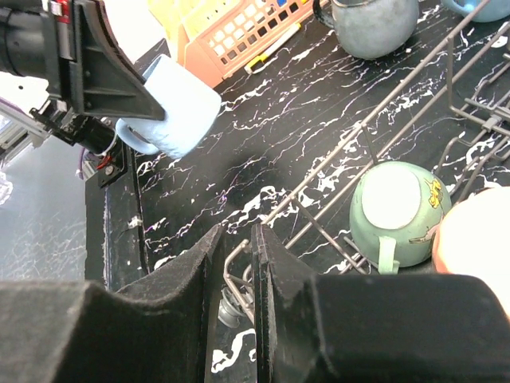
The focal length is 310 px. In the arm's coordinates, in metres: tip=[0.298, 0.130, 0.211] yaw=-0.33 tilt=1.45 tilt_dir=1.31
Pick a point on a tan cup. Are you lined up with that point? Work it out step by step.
Tan cup: at (472, 245)
Where the gripper would land if lowered straight down: (342, 307)
Offset right in the picture ≈ 0.104 m
Offset up in the picture ≈ 0.003 m
Picture right, in the arm's axes = (cos(yaw), sin(yaw)) = (cos(-0.33), sin(-0.33)) = (0.946, -0.324)
Picture up, in the arm's axes = (-sin(yaw), cos(yaw)) = (0.324, 0.946)
Move = offset right × picture right + offset up × picture up = 0.104 × (0.946, -0.324) + 0.003 × (0.324, 0.946) = (0.099, -0.031) m
Target = tip + move = (0.298, 0.130) + (0.099, -0.031) = (0.397, 0.099) m
Length of the move = √(0.099² + (-0.031)²) = 0.104 m
Lined up (within 0.02 m)? 0.104 ≥ 0.02, so no
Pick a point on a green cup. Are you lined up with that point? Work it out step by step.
Green cup: at (401, 203)
Where the gripper would land if lowered straight down: (342, 307)
Offset right in the picture ≈ 0.075 m
Offset up in the picture ≈ 0.051 m
Picture right, in the arm's axes = (cos(yaw), sin(yaw)) = (cos(-0.33), sin(-0.33)) = (0.946, -0.324)
Picture up, in the arm's axes = (-sin(yaw), cos(yaw)) = (0.324, 0.946)
Move = offset right × picture right + offset up × picture up = 0.075 × (0.946, -0.324) + 0.051 × (0.324, 0.946) = (0.087, 0.024) m
Target = tip + move = (0.298, 0.130) + (0.087, 0.024) = (0.385, 0.154) m
Length of the move = √(0.087² + 0.024²) = 0.090 m
Lined up (within 0.02 m)? 0.090 ≥ 0.02, so no
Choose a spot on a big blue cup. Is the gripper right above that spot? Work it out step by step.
Big blue cup: at (190, 103)
Where the gripper would land if lowered straight down: (342, 307)
Offset right in the picture ≈ -0.102 m
Offset up in the picture ≈ 0.203 m
Picture right, in the arm's axes = (cos(yaw), sin(yaw)) = (cos(-0.33), sin(-0.33)) = (0.946, -0.324)
Picture up, in the arm's axes = (-sin(yaw), cos(yaw)) = (0.324, 0.946)
Move = offset right × picture right + offset up × picture up = -0.102 × (0.946, -0.324) + 0.203 × (0.324, 0.946) = (-0.031, 0.225) m
Target = tip + move = (0.298, 0.130) + (-0.031, 0.225) = (0.267, 0.355) m
Length of the move = √((-0.031)² + 0.225²) = 0.227 m
Lined up (within 0.02 m)? 0.227 ≥ 0.02, so no
